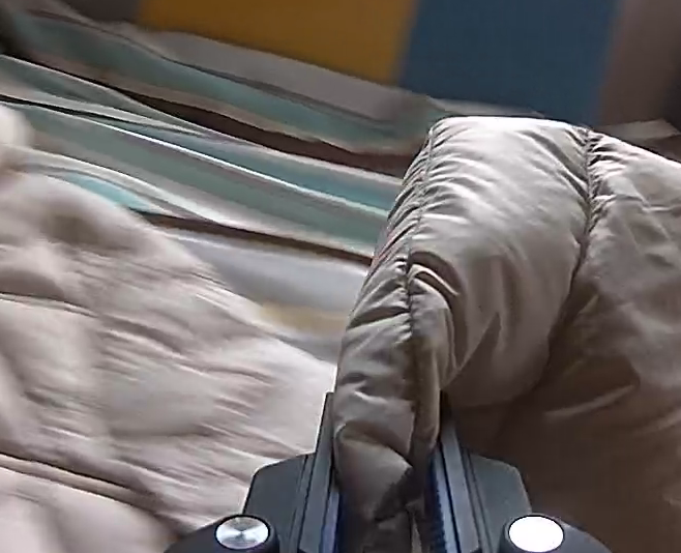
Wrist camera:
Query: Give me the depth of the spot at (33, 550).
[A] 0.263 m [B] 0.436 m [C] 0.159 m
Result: C
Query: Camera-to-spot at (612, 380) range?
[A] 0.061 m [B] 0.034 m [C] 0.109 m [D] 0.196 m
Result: C
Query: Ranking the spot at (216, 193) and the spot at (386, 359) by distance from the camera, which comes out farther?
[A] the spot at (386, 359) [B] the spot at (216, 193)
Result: B
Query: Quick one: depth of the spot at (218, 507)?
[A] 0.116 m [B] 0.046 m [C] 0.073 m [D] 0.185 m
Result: D
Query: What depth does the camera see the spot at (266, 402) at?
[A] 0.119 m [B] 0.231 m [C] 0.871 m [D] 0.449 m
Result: B
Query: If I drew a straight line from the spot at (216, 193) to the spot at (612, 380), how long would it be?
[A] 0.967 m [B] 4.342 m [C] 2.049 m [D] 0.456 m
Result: D
